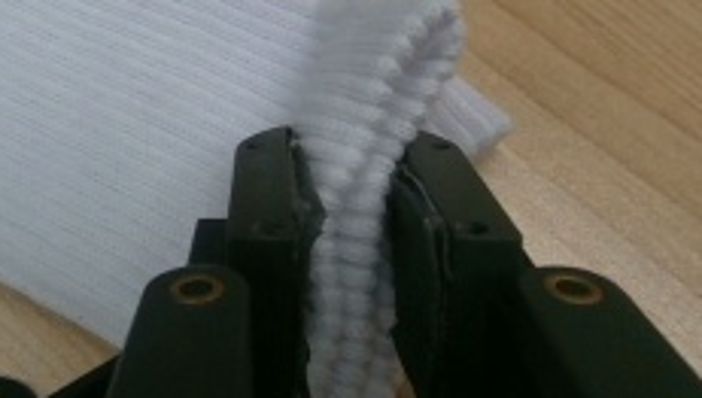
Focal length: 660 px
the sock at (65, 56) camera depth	105 millimetres
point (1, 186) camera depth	98 millimetres
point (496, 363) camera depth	76 millimetres
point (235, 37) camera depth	105 millimetres
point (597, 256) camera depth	118 millimetres
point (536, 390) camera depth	67 millimetres
